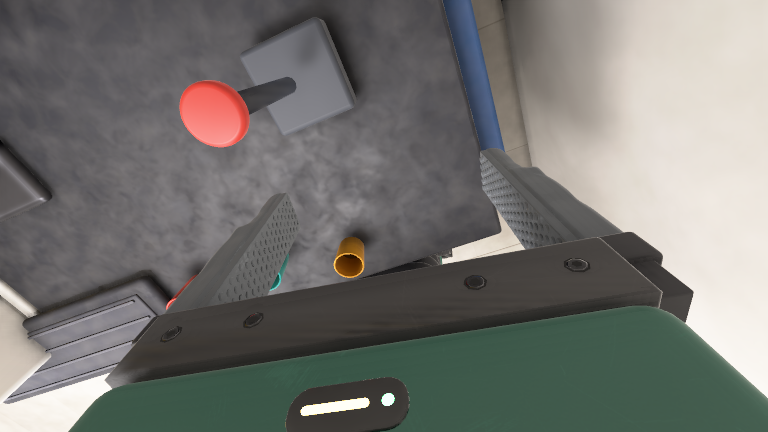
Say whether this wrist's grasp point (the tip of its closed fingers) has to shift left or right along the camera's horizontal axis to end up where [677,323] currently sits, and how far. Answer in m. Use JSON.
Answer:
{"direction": "right", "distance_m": 0.045}

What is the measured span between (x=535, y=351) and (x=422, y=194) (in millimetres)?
523

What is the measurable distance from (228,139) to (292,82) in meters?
0.187

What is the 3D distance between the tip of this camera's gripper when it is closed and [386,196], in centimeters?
38.5

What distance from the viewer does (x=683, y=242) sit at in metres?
0.663

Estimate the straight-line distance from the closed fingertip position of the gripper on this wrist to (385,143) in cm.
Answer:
35.5

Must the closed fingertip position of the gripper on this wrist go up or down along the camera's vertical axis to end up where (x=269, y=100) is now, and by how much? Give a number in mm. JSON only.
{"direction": "up", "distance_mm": 93}

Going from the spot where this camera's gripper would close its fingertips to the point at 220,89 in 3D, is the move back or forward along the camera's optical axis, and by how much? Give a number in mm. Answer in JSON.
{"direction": "forward", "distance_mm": 22}

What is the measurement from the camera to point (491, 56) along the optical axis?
1.226 metres

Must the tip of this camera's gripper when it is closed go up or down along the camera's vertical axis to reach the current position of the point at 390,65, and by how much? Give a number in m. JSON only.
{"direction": "up", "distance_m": 0.207}

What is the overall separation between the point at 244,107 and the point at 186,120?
0.040 meters

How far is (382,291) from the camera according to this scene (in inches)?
2.83

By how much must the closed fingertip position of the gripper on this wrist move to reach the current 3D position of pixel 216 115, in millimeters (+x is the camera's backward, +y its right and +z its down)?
(-30, -113, -53)

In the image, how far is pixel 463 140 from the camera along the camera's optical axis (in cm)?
52.3

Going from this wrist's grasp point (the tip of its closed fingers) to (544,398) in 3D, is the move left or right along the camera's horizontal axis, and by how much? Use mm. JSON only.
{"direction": "right", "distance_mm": 21}

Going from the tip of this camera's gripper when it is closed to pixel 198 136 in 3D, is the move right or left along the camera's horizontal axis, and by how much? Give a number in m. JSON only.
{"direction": "left", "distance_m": 0.129}

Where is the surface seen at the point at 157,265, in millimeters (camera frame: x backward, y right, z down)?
(-639, -453, 99)

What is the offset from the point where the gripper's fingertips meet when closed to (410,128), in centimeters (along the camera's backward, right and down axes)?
(-32.8, 4.2, -12.6)

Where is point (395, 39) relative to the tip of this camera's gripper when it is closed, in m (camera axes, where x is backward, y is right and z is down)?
(-0.270, 0.016, -0.237)

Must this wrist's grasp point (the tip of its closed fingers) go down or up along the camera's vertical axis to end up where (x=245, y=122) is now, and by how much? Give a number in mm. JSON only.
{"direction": "up", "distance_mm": 50}
